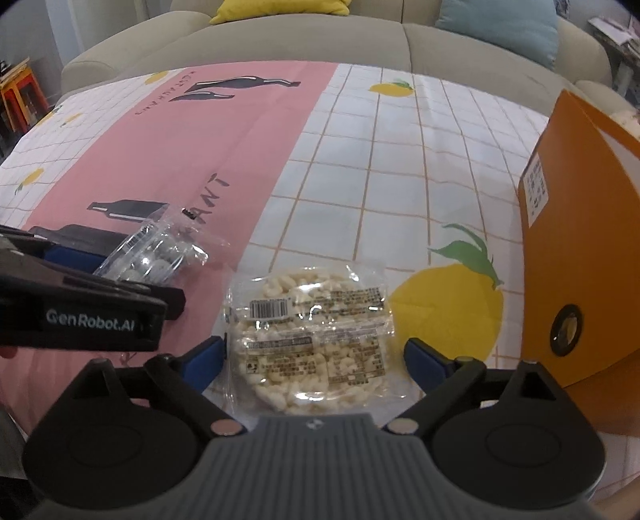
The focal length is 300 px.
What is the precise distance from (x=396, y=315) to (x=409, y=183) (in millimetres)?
120

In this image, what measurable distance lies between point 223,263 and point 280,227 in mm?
47

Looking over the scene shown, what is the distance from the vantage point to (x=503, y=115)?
33.3 cm

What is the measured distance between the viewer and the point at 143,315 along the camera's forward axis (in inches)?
4.12

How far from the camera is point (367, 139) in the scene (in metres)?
0.267

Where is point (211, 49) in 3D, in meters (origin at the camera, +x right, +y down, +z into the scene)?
(-0.233, -0.489, 0.500)

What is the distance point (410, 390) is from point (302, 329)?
0.059 m

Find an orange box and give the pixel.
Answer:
(584,248)

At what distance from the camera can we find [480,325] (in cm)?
16.3

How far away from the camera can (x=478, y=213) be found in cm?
21.5

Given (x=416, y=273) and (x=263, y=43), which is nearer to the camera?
(x=416, y=273)

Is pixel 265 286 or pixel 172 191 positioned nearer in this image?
pixel 265 286

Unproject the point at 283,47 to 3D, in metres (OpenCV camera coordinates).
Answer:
(-0.066, -0.442, 0.471)

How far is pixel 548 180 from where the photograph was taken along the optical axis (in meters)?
0.168

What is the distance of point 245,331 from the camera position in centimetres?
12.9

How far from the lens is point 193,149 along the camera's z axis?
26.3 cm

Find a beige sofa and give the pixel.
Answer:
(303, 40)

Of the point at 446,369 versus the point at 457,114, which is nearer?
the point at 446,369

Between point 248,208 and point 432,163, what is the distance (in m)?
0.169
